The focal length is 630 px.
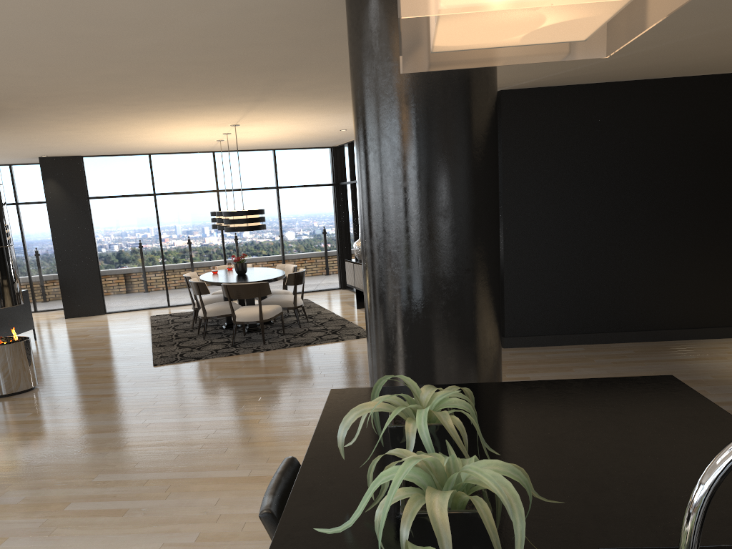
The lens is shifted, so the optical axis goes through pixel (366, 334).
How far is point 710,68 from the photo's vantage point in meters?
6.01

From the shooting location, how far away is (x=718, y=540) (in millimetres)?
1157

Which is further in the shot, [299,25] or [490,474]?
[299,25]

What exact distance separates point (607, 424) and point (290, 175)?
427 inches

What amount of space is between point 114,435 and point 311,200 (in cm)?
788

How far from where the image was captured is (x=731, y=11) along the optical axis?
3992 millimetres

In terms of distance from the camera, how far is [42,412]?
18.9 ft

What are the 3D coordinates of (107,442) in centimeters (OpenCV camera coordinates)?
(-200, 84, 489)

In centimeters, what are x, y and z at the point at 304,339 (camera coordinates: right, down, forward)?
(-78, 6, 806)

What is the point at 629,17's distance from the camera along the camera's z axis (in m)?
1.47

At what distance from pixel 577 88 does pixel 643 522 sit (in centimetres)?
617

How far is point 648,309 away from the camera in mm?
6878

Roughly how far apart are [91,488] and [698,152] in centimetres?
642

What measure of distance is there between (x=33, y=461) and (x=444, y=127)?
3.76 m

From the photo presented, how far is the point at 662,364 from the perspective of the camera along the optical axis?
19.9 feet

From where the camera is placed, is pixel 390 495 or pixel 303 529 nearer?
pixel 390 495

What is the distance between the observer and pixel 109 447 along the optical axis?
4.79 meters

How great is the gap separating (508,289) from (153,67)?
4.16 meters

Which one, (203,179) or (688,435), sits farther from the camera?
(203,179)

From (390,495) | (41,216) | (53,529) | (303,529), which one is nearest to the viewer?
(390,495)

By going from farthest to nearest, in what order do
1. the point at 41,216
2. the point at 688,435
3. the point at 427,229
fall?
1. the point at 41,216
2. the point at 427,229
3. the point at 688,435

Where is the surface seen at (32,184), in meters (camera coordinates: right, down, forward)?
(-6.15, -2.77, 11.64)

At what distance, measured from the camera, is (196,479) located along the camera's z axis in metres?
4.13
